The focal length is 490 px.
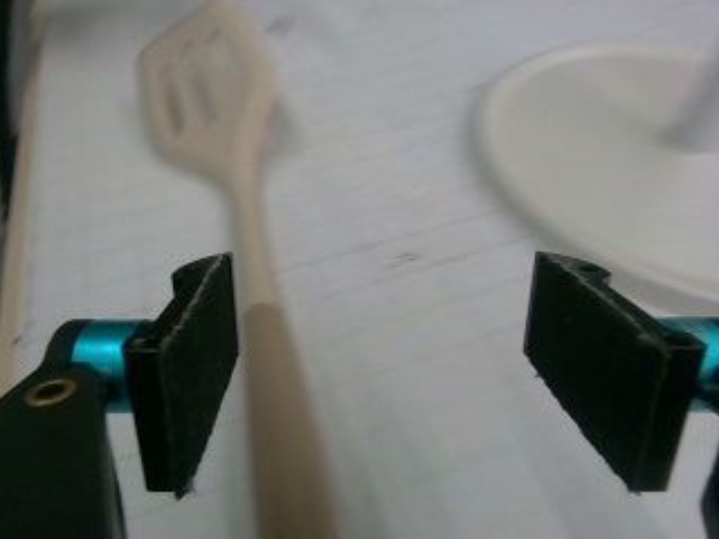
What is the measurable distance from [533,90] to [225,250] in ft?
0.637

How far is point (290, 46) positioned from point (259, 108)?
12.5 cm

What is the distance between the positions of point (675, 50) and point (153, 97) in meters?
0.317

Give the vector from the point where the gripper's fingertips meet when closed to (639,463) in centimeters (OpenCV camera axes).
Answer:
(3.8, 2.2, -4.0)

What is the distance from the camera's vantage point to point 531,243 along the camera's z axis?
22.0 centimetres

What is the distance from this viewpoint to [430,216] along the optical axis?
0.231 metres

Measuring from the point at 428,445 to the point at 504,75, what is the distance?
22.3 cm

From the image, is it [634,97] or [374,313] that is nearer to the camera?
[374,313]

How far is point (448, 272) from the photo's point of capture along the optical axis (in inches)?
8.22

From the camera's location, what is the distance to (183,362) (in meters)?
0.071

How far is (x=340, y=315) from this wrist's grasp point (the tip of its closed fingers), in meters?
0.083

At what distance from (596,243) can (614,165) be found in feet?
0.189

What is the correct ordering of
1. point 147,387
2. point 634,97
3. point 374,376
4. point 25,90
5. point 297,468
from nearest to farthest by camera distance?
point 147,387
point 297,468
point 374,376
point 634,97
point 25,90

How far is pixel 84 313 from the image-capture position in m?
0.192

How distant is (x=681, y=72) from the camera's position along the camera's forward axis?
295 millimetres

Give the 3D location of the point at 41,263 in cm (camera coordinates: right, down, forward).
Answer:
(-14.1, -0.3, 20.8)

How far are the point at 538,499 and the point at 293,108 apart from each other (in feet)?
0.768

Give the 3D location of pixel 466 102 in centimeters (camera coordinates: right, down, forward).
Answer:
(6.3, -10.0, 29.4)

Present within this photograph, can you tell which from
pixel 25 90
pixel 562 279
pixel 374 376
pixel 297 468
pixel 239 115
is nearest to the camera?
pixel 562 279

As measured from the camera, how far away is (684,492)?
0.155 metres

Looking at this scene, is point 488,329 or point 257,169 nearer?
point 488,329

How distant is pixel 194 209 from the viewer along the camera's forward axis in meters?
0.231

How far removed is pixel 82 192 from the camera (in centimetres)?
23.9

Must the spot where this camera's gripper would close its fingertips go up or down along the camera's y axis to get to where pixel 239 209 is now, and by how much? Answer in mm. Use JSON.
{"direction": "up", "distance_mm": 35}

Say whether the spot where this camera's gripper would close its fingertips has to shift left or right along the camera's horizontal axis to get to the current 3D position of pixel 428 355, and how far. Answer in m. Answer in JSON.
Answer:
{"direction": "right", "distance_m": 0.023}

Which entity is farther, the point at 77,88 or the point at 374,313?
the point at 77,88

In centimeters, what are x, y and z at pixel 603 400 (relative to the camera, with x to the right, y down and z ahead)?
(3.9, 2.1, 8.0)
